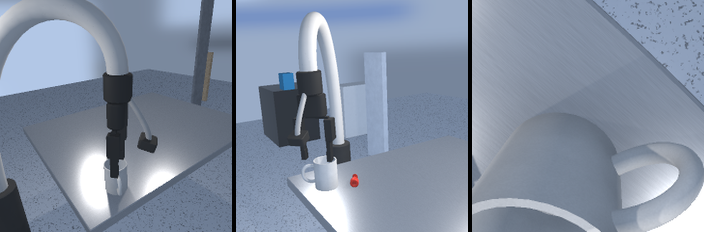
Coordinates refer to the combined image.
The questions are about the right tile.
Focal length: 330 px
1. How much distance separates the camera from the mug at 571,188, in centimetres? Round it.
Close to 10 centimetres.
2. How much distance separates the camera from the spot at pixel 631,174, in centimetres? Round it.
Close to 18 centimetres.
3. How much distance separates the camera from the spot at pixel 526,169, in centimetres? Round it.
Close to 11 centimetres.
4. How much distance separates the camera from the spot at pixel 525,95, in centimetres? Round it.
Close to 17 centimetres.
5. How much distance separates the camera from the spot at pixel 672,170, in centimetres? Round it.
Close to 17 centimetres.
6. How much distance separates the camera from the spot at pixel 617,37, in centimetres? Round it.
Close to 15 centimetres.
